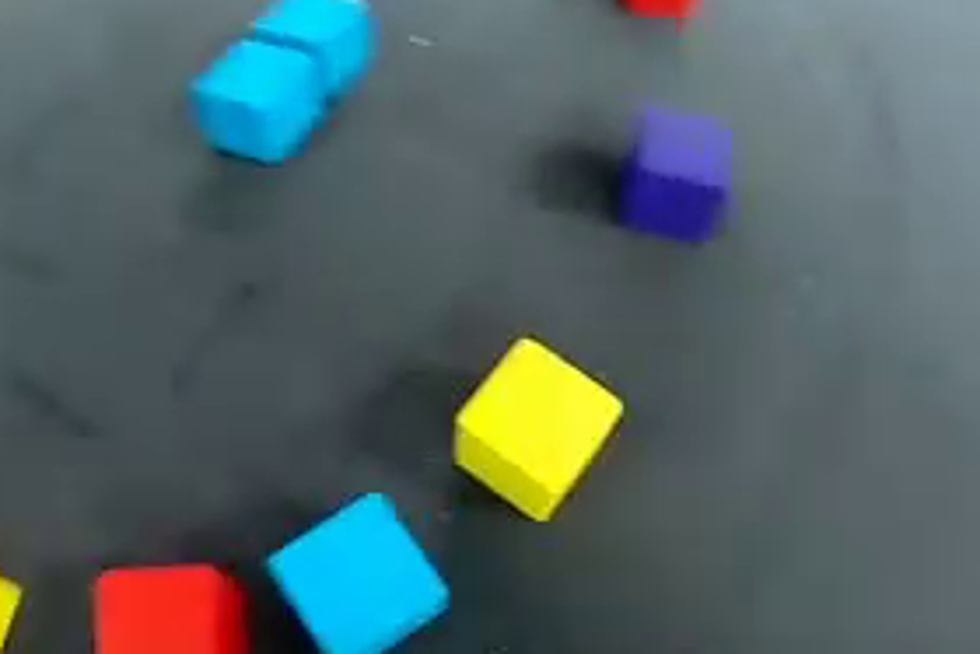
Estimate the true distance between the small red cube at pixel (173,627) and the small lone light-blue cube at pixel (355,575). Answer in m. 0.045 m.
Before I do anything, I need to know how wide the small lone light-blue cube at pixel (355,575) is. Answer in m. 0.032 m.
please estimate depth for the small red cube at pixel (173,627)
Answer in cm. 15.9 cm.
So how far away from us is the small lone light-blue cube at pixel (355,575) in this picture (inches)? 6.4 in.
